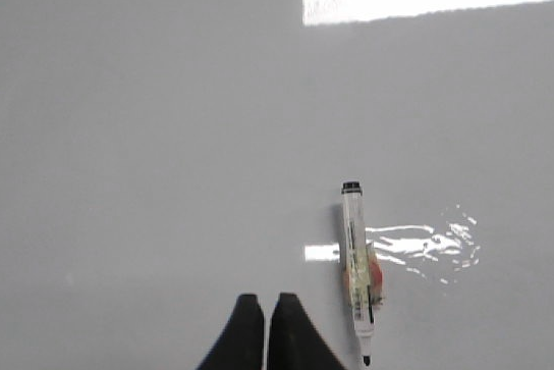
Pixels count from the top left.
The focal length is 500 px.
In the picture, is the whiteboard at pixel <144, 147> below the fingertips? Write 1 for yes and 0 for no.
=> 0
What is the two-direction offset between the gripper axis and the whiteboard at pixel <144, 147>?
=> 3.9in to the left, then 1.7in down
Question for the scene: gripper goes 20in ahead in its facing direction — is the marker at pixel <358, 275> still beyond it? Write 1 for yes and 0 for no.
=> 0
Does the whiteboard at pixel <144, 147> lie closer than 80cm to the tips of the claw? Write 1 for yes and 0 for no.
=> 1
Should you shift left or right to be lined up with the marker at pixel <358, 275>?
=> Right
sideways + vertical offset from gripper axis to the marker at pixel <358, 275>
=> 2.8in to the right, then 4.7in down
